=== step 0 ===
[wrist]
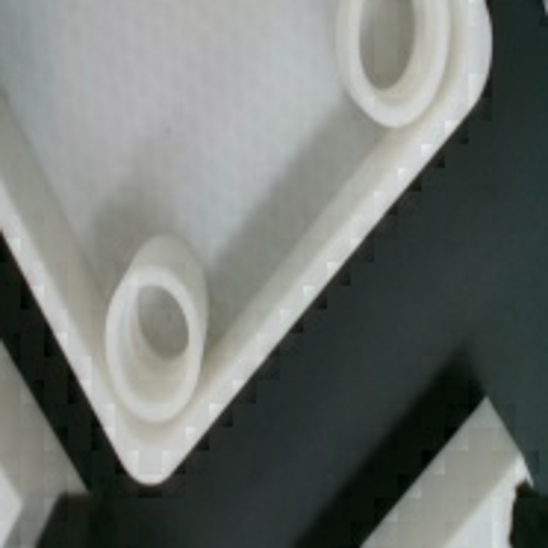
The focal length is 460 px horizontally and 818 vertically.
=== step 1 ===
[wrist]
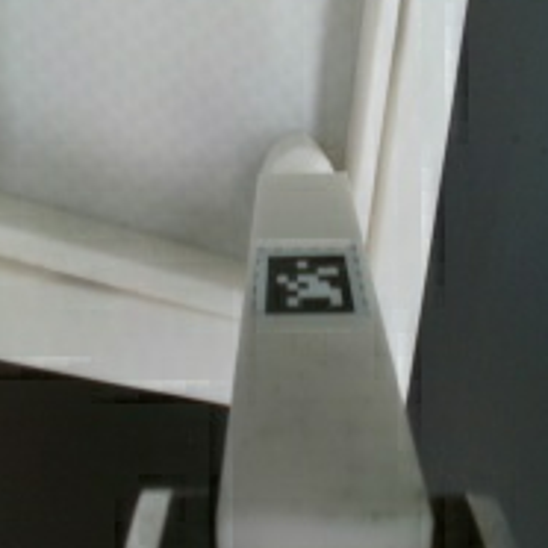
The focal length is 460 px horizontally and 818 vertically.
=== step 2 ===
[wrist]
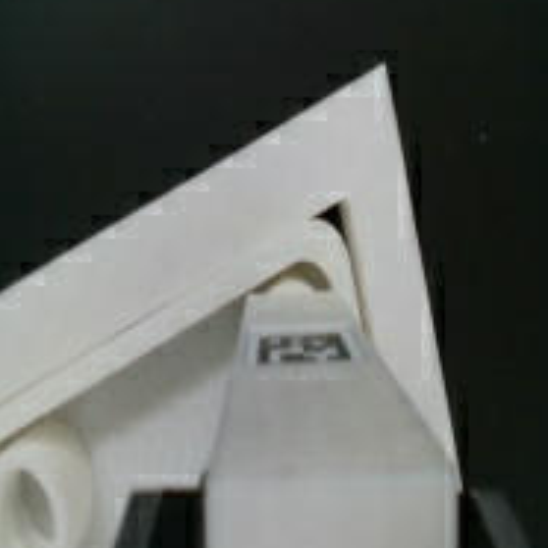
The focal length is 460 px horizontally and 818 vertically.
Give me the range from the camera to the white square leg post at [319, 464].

about 5.5 cm

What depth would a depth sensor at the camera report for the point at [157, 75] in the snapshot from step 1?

about 19.3 cm

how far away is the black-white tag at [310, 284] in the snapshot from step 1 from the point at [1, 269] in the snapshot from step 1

about 13.2 cm

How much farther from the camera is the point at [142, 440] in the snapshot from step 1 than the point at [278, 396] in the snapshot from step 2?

15.6 cm

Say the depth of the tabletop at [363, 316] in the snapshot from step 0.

about 19.4 cm

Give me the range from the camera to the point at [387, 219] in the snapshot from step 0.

about 18.8 cm

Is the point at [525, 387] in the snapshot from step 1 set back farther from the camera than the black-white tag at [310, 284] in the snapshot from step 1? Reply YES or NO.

YES

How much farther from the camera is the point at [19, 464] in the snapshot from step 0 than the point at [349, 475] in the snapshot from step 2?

12.0 cm

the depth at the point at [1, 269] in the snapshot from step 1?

about 17.8 cm

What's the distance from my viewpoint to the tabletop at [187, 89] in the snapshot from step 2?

about 18.6 cm

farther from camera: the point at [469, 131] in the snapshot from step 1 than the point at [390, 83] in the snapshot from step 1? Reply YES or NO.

YES

